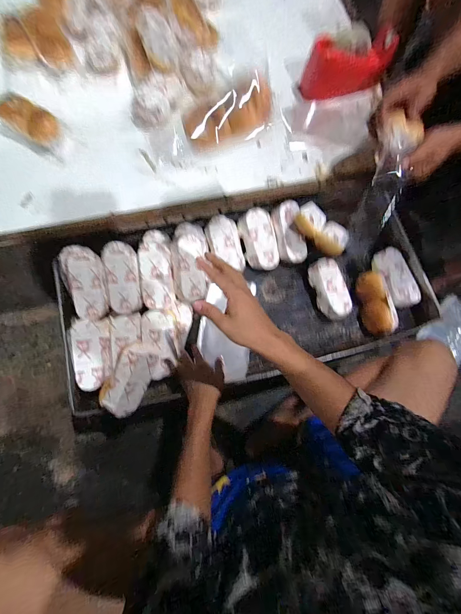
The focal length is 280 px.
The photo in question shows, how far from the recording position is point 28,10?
655mm

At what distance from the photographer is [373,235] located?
685 millimetres

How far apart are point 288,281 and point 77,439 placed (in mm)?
707

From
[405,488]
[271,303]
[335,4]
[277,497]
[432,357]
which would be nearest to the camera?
[405,488]

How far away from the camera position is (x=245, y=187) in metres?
0.61

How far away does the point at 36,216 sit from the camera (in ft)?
1.92

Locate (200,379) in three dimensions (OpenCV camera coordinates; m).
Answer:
(-0.058, 0.139, 0.532)

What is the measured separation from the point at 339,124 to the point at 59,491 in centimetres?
117.5

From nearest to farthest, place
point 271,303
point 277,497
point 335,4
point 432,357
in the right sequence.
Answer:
point 277,497
point 432,357
point 271,303
point 335,4

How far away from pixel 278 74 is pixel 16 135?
0.66 m

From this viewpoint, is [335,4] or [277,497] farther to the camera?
[335,4]

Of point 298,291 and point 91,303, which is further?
point 298,291

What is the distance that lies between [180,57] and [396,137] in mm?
501

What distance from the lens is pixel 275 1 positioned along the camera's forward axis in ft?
2.63

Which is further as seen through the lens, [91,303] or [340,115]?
[340,115]

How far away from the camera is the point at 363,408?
1.118 feet

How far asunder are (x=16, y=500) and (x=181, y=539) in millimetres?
641

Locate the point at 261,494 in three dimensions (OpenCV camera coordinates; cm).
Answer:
(5.1, 30.4, 45.0)

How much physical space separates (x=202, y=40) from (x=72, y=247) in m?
0.57

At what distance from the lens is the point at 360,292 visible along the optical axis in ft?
2.19

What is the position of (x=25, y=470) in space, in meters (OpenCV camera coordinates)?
(-0.540, 0.429, 0.729)

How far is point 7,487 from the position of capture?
2.364 ft

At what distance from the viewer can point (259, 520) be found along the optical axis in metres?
0.42
